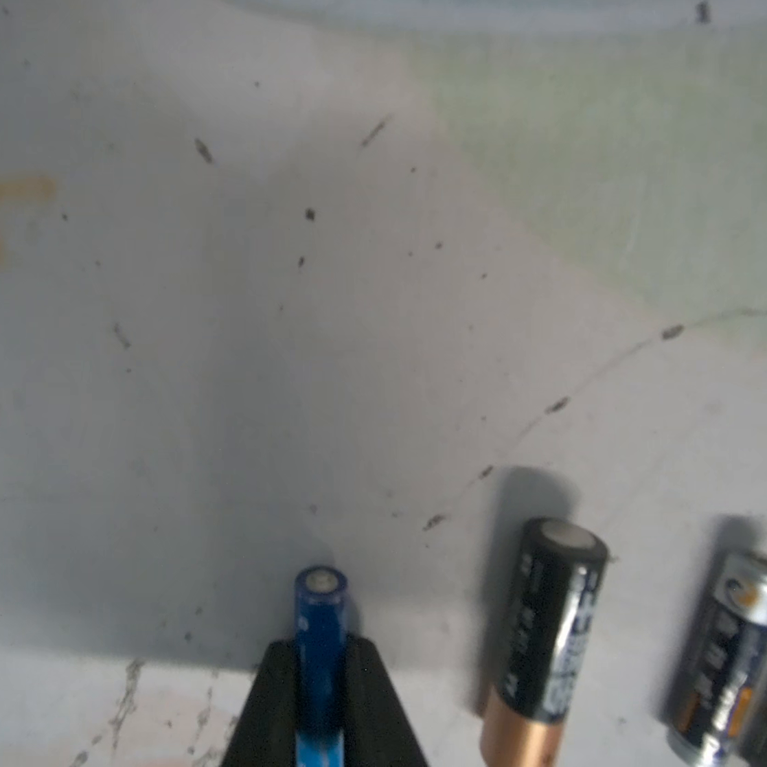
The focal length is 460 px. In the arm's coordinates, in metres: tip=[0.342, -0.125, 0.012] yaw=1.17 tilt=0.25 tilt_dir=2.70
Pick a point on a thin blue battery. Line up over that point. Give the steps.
Thin blue battery: at (321, 606)
Going straight down, the gripper lands at: (320, 644)
Error right in the picture ≈ 0.000 m
Error up in the picture ≈ 0.013 m
Picture right, in the arm's axes = (cos(yaw), sin(yaw)) = (cos(1.17), sin(1.17)) = (0.390, 0.921)
Picture up, in the arm's axes = (-sin(yaw), cos(yaw)) = (-0.921, 0.390)
Move = error right × picture right + error up × picture up = 0.000 × (0.390, 0.921) + 0.013 × (-0.921, 0.390) = (-0.012, 0.005) m
Target = tip + move = (0.342, -0.125) + (-0.012, 0.005) = (0.330, -0.120) m
Length of the move = √((-0.012)² + 0.005²) = 0.013 m
Lined up before the move (within 0.02 m)? 0.013 < 0.02, so yes
